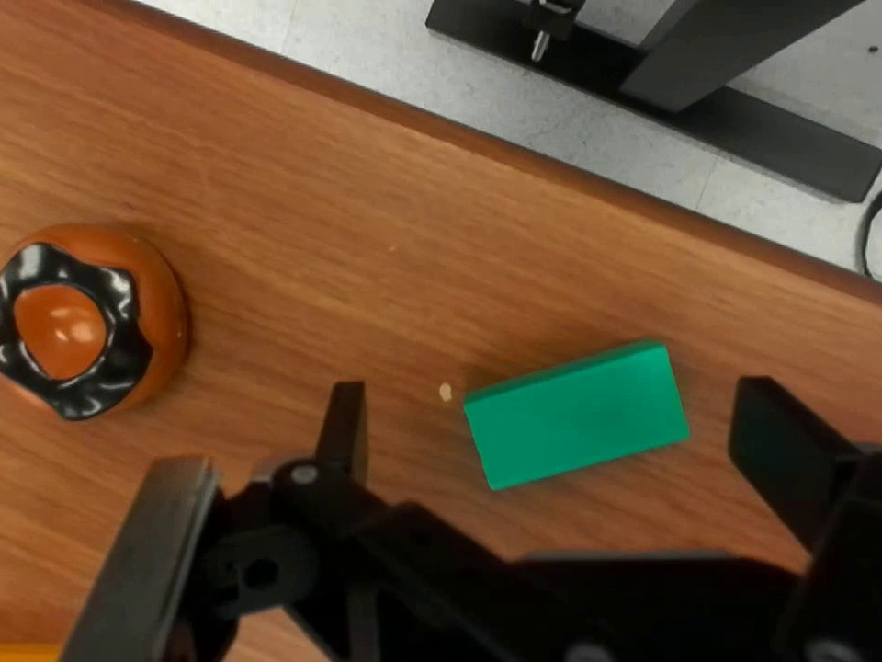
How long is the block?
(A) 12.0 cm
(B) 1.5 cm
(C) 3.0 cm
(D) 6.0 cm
D
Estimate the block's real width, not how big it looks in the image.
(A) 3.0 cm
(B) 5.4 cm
A
